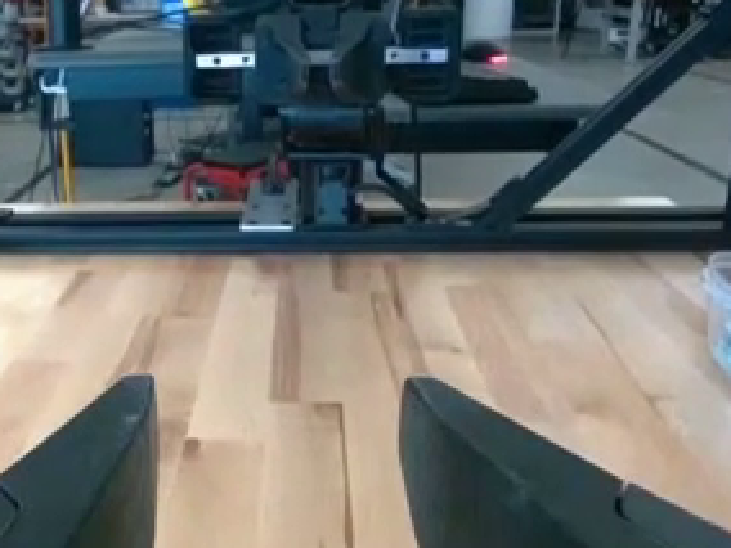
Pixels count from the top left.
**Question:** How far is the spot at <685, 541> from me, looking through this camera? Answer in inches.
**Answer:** 2.8

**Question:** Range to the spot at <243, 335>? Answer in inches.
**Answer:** 17.4

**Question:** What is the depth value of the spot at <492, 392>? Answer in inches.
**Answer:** 16.0

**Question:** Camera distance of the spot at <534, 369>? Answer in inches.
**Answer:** 16.9

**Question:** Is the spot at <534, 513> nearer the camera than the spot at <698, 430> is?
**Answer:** yep

